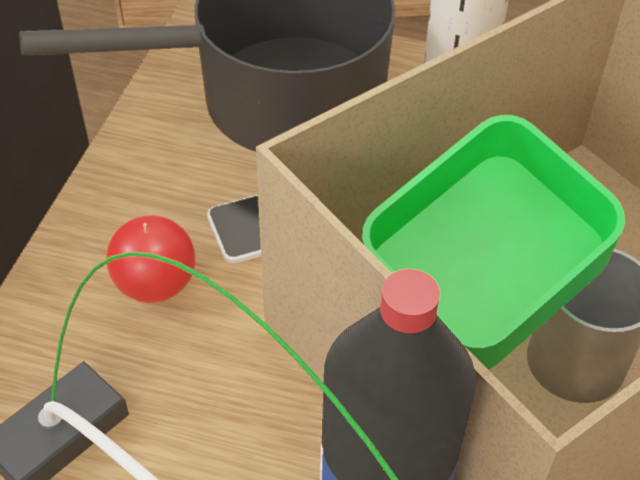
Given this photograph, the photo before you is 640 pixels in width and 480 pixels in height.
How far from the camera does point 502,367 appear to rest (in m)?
0.849

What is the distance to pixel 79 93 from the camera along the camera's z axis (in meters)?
2.391

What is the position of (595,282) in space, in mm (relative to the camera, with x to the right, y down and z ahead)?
(231, 36, 834)

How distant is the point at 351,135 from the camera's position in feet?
2.504

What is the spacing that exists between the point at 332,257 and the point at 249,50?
19.39 inches

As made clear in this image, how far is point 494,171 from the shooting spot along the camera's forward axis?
0.815m

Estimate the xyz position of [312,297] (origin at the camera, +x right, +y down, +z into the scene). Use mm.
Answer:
(-6, 44, 753)

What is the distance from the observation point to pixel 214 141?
1027 mm

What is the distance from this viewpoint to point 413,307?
1.663 feet

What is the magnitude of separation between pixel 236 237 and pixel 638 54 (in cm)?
40.6

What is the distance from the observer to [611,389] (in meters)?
0.821

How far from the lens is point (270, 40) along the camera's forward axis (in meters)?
1.129

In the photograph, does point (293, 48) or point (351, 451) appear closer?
point (351, 451)

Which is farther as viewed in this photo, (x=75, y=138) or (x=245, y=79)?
(x=75, y=138)

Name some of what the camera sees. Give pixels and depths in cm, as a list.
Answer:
- pot (264,42): 112.7 cm
- bottle (397,388): 53.3 cm

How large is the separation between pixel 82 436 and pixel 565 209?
1.388 feet

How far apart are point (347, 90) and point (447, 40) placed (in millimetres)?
122

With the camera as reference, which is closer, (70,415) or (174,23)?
(70,415)
